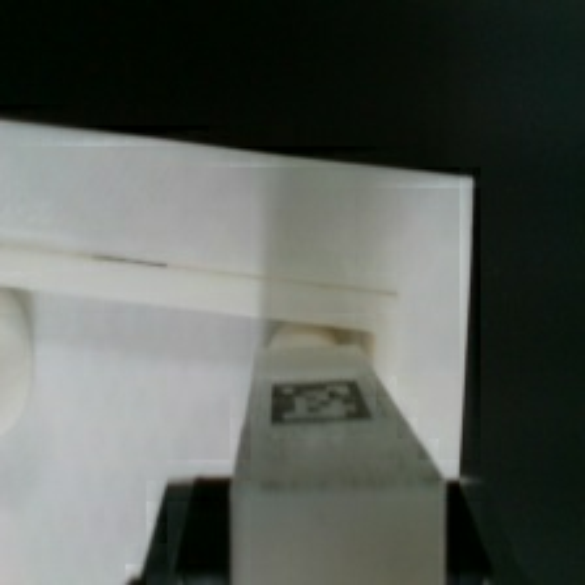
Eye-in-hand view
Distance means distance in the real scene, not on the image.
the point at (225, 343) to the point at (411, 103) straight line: 8 cm.
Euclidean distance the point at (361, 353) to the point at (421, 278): 2 cm.
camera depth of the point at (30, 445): 15 cm.
